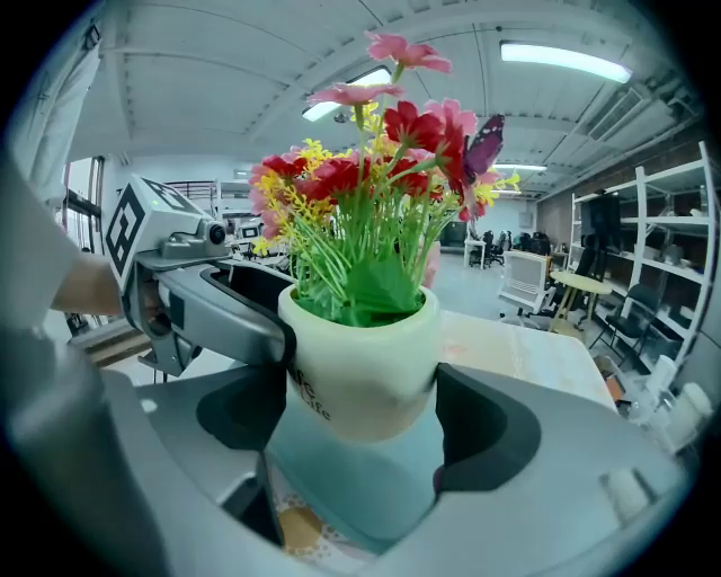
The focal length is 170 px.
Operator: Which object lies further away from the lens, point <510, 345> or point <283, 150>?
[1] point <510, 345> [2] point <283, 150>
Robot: [2] point <283, 150>
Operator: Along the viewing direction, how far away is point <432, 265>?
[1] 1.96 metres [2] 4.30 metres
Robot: [1] 1.96 metres
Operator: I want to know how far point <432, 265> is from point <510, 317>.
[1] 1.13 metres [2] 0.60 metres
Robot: [1] 1.13 metres
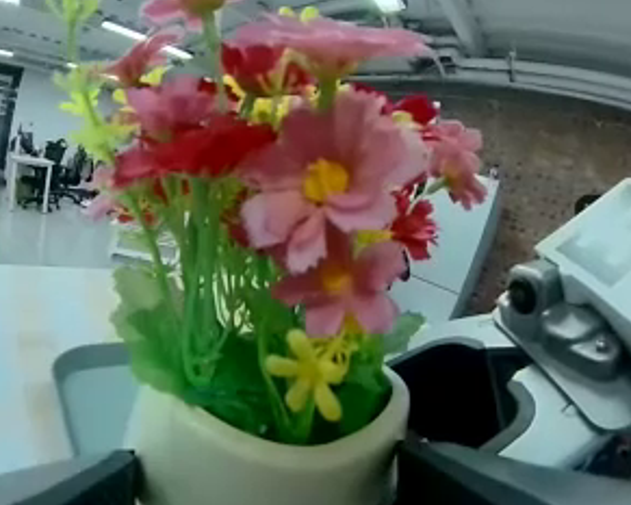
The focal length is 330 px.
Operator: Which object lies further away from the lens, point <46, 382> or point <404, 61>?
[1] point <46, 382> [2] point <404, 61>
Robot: [2] point <404, 61>
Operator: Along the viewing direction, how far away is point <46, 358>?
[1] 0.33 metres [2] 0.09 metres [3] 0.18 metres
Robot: [3] 0.18 metres
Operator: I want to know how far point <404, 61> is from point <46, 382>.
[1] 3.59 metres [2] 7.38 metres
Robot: [1] 3.59 metres
